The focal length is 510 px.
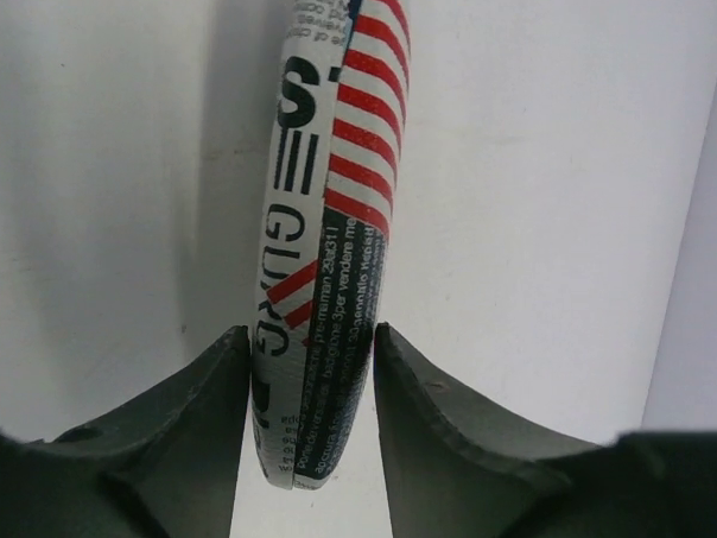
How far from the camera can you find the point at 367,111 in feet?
0.401

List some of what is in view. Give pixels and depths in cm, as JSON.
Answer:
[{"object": "printed case", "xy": [330, 200], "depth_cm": 12.3}]

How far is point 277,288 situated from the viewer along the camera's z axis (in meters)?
0.127

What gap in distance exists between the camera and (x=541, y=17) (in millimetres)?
268

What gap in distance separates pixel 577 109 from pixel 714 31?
230 mm

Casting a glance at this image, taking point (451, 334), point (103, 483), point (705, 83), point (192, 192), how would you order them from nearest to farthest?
point (103, 483), point (192, 192), point (451, 334), point (705, 83)

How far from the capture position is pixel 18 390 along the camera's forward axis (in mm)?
131

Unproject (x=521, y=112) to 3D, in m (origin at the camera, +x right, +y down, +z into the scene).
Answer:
(0.084, -0.081, 0.274)

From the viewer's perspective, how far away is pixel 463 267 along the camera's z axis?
26.9 cm

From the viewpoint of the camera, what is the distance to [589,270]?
38.5 centimetres

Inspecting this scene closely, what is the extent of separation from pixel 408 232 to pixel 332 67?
12.1cm

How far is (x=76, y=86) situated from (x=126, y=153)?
0.021 m

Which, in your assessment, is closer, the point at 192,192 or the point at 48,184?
the point at 48,184

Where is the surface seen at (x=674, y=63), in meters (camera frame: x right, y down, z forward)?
(0.236, -0.154, 0.404)

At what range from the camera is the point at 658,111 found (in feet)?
1.325

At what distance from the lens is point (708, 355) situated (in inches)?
20.76

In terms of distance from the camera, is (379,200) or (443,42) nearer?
(379,200)

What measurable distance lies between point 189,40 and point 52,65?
39mm
